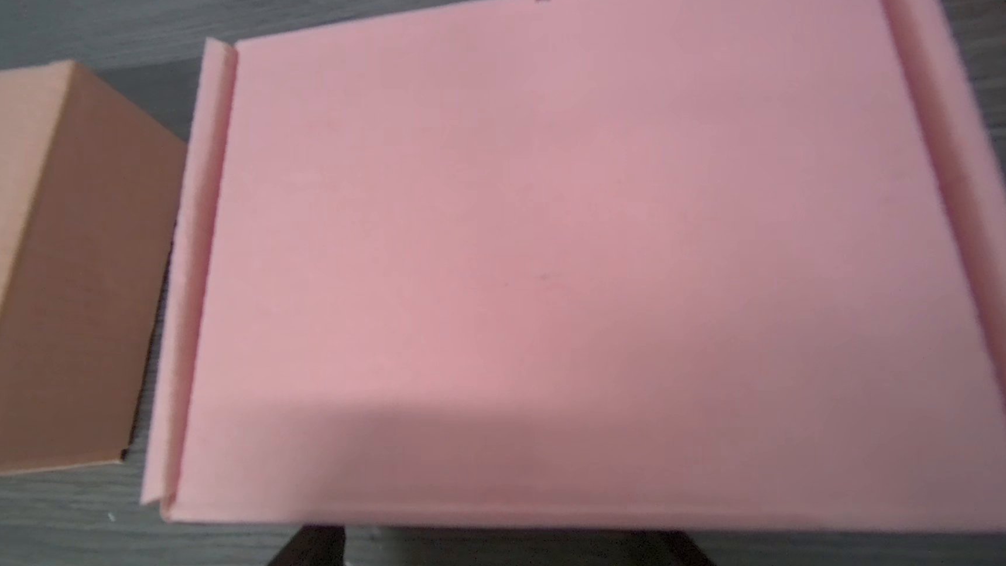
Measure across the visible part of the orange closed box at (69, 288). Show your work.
Real span ≈ 10.7 cm
Opposite edges: (69, 61), (69, 466)
Span in the image = 466 - 61 = 405 px
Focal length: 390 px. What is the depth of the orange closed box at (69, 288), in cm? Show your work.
Distance from the camera = focal length × real span / span in the image = 390 × 10.7 / 405 = 10.3 cm
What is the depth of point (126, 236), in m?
0.124
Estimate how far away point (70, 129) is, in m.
0.109
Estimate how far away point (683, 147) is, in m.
0.082
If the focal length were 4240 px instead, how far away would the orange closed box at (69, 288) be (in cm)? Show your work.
Distance from the camera = focal length × real span / span in the image = 4240 × 10.7 / 405 = 112.0 cm
